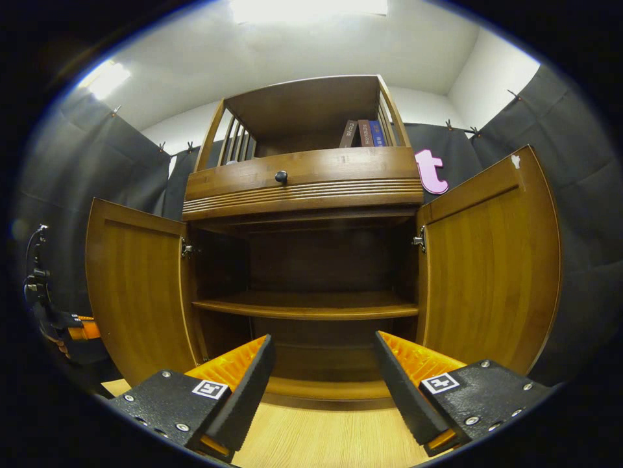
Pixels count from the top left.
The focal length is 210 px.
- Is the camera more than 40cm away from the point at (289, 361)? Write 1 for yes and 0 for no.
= 1
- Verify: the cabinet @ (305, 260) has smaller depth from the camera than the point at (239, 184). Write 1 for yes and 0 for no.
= 0
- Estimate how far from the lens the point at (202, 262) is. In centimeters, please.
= 55.1
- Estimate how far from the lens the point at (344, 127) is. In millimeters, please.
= 862
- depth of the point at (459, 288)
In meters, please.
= 0.236
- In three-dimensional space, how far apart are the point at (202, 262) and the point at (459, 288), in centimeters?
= 62.2
